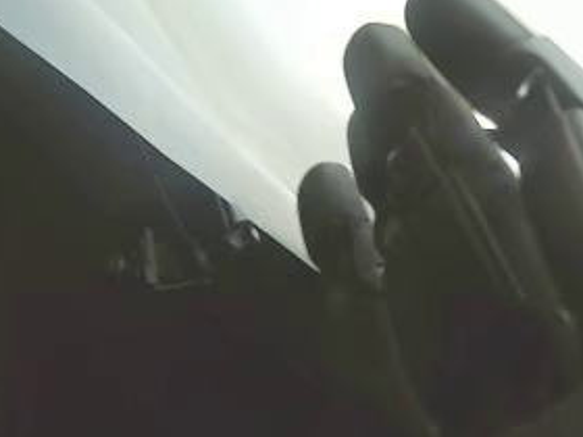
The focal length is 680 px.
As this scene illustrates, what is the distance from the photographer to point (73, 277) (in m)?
0.504

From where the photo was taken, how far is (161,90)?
492 millimetres

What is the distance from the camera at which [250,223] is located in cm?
53.9

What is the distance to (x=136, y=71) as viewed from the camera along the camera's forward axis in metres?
0.488

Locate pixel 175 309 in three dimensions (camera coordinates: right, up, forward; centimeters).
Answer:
(-8.1, -6.6, 52.3)

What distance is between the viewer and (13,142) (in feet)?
1.596

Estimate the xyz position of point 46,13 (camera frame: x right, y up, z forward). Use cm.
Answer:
(-14.9, 12.8, 47.0)

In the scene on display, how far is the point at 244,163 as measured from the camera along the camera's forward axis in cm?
51.8

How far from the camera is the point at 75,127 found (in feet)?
1.618

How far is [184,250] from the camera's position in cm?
51.9

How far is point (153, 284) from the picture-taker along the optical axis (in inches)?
20.20

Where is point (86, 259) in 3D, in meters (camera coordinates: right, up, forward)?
(-0.135, -0.028, 0.504)
